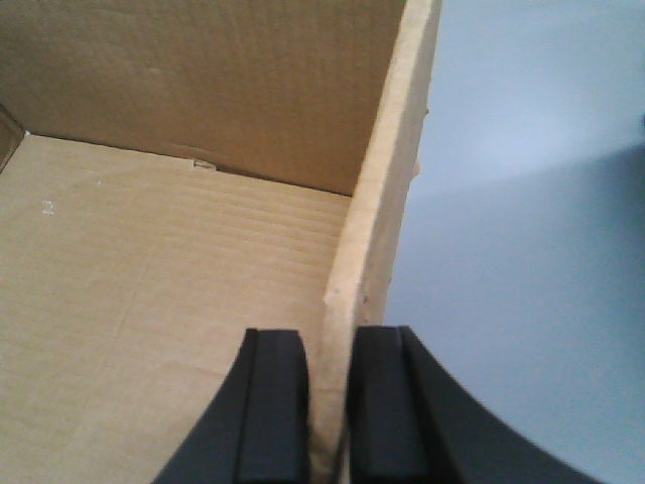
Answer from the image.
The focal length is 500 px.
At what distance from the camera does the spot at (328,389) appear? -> 89 millimeters
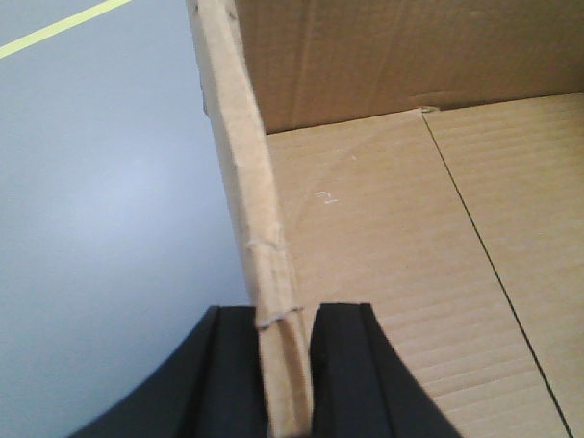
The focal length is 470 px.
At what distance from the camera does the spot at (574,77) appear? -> 359 millimeters
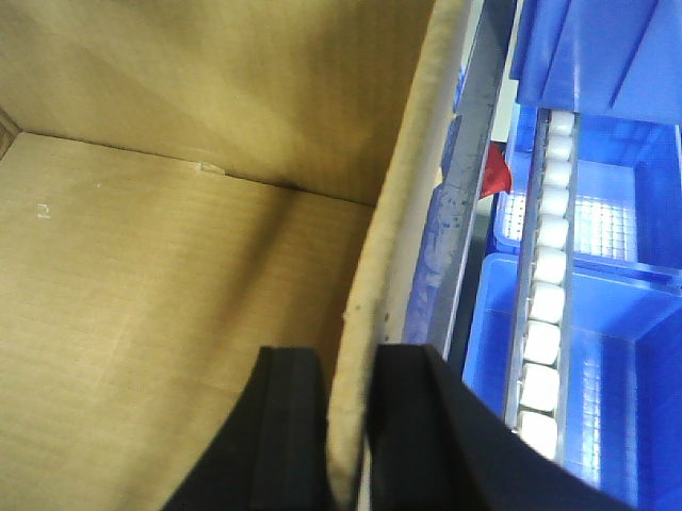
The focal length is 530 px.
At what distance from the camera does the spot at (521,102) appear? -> 538 millimeters
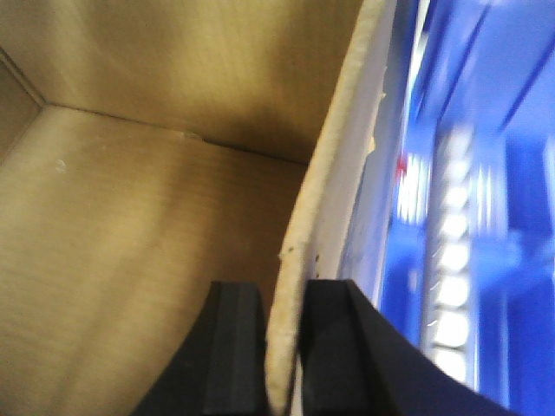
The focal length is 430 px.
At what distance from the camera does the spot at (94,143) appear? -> 354 millimeters
